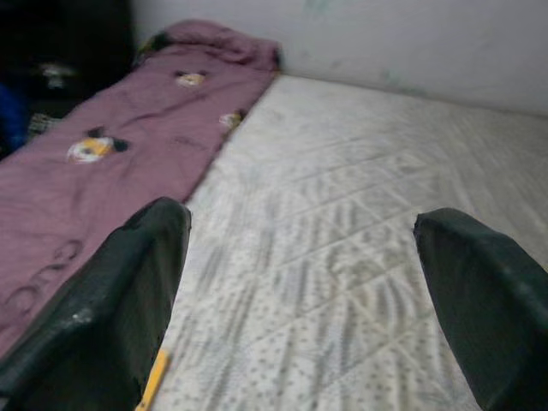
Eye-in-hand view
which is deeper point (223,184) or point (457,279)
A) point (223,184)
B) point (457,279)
A) point (223,184)

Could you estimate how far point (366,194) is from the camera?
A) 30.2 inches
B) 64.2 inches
A) 30.2 inches

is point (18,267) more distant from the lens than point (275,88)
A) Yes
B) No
B) No

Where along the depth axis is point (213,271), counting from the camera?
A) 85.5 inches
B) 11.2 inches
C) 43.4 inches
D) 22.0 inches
D) 22.0 inches

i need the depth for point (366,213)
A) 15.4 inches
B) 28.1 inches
B) 28.1 inches

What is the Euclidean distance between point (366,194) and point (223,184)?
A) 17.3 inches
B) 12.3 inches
B) 12.3 inches

